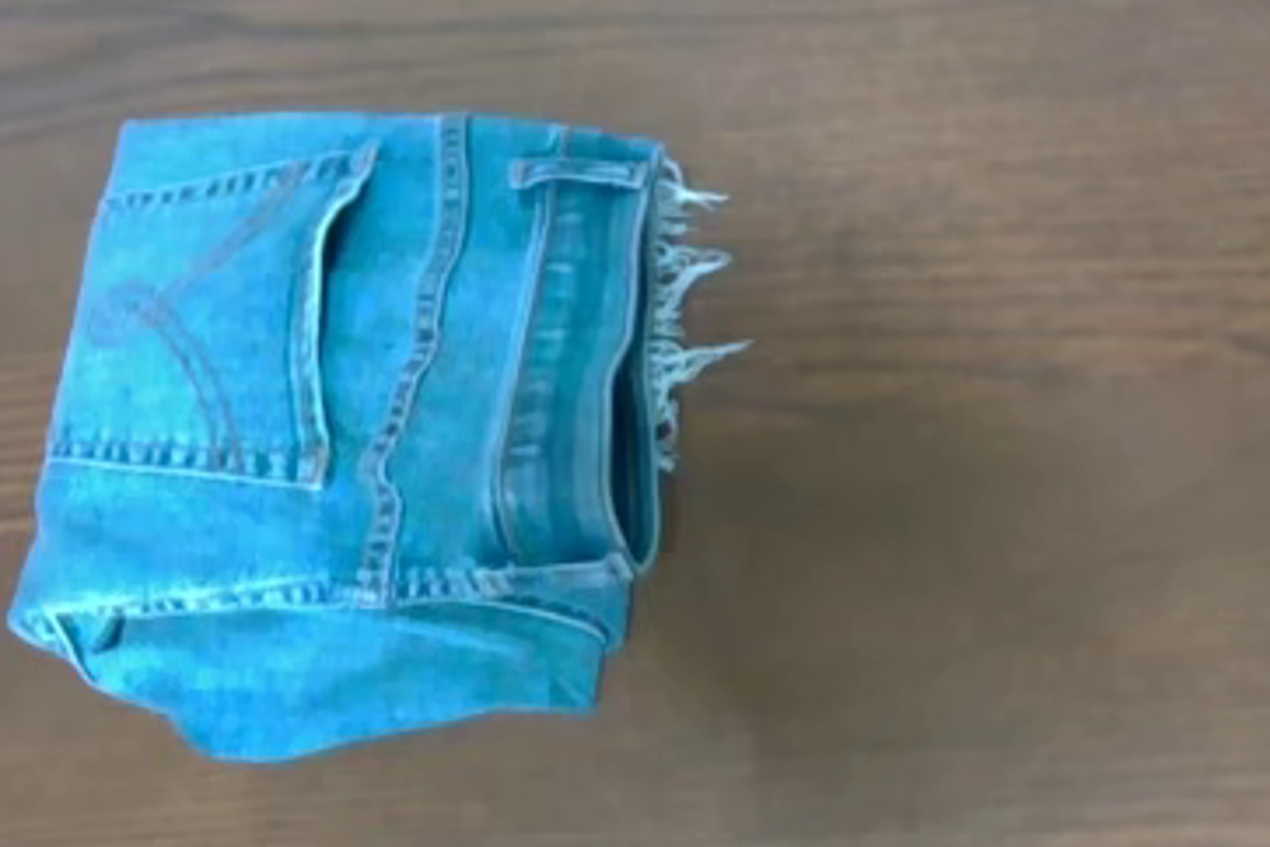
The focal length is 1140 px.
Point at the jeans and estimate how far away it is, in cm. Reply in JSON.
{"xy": [362, 442], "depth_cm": 39.2}
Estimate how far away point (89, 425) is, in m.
0.413
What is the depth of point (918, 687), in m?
0.407
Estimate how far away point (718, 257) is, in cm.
46.6
